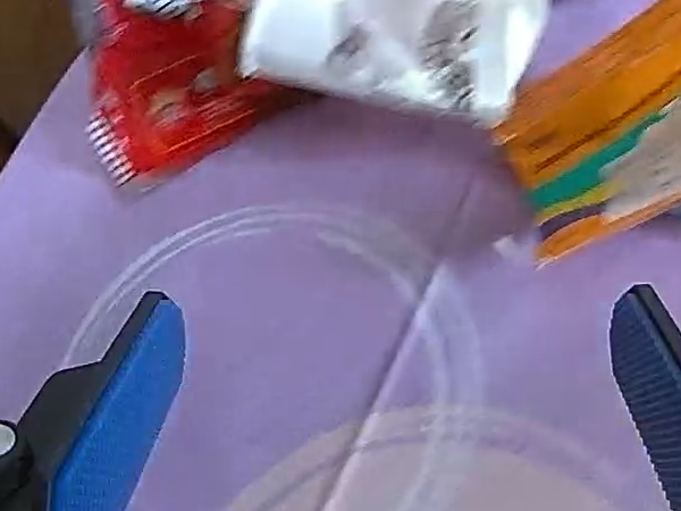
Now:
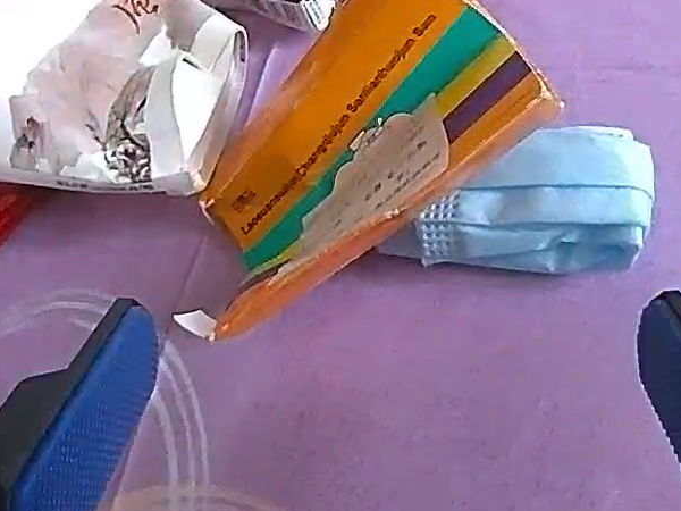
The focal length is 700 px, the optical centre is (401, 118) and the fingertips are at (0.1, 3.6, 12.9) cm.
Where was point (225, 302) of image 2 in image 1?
[536, 232]
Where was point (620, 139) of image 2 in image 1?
out of view
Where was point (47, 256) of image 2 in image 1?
[285, 166]
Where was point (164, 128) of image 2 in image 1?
[493, 60]
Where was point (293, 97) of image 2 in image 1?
[621, 55]
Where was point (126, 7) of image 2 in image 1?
out of view
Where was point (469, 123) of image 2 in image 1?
out of view
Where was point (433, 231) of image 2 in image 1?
out of view
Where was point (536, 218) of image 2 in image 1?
out of view
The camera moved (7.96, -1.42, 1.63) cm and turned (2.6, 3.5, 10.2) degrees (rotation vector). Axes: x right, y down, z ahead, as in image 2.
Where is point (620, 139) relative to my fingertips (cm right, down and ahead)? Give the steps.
Match in image 1: out of view, so can't triangulate
Depth by eye ≈ 17.2 cm
Right of the camera ≈ 5.6 cm
Down from the camera ≈ 0.5 cm
Offset = (right, down, depth) - fingertips = (5.6, 0.5, 17.2) - (0.1, 3.6, 12.9) = (5.5, -3.1, 4.3) cm
Between the fingers? no
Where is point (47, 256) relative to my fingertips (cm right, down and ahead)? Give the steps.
Match in image 1: (285, 166)
Lens distortion: too large to triangulate
Depth by eye ≈ 23.7 cm
Right of the camera ≈ -13.4 cm
Down from the camera ≈ 5.2 cm
Offset = (right, down, depth) - fingertips = (-13.4, 5.2, 23.7) - (0.1, 3.6, 12.9) = (-13.5, 1.6, 10.8) cm
Between the fingers? no
